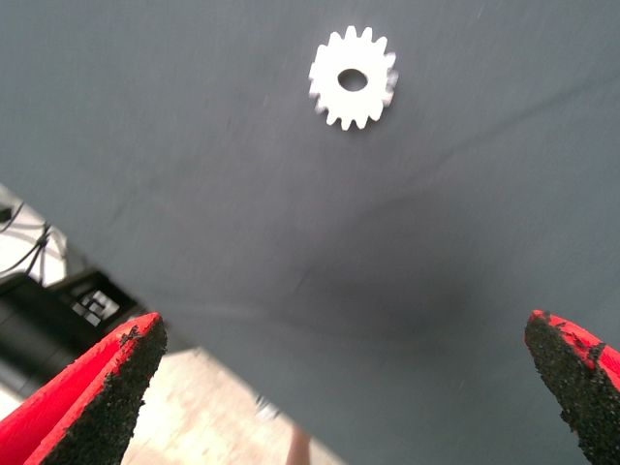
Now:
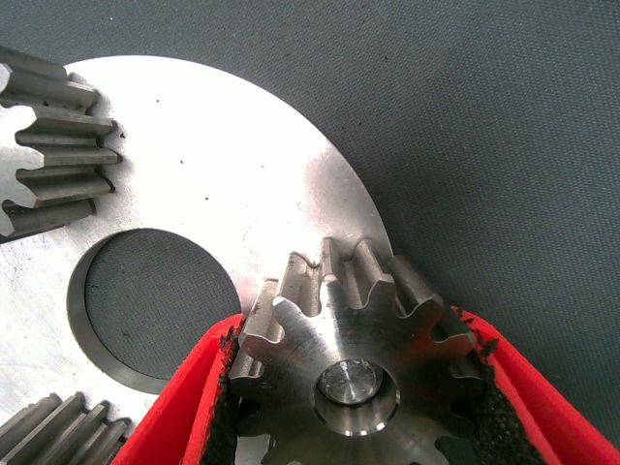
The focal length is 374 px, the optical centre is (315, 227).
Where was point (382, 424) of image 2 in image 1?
out of view
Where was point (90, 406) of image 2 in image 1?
out of view
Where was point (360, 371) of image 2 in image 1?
out of view
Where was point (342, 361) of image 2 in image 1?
out of view
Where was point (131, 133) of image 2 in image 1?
out of view
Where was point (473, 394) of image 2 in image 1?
on the gripper
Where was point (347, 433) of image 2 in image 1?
out of view
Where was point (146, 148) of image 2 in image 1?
out of view
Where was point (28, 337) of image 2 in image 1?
out of view
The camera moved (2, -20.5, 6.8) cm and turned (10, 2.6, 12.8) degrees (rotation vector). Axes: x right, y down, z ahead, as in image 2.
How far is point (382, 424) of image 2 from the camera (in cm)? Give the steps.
In image 1: out of view, so can't triangulate
Estimated depth ~ 7.4 cm
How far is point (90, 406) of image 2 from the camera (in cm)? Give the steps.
In image 1: out of view, so can't triangulate
Estimated depth ~ 11.0 cm
